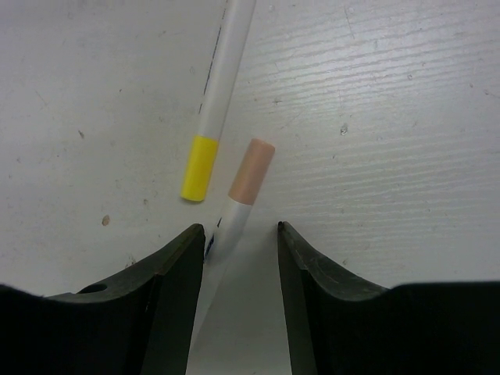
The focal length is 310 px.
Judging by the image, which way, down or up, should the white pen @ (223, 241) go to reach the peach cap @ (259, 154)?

up

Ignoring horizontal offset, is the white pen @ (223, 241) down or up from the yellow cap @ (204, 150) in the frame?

down

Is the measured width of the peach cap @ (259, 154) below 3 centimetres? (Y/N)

Y

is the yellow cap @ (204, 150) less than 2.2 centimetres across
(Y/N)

Y

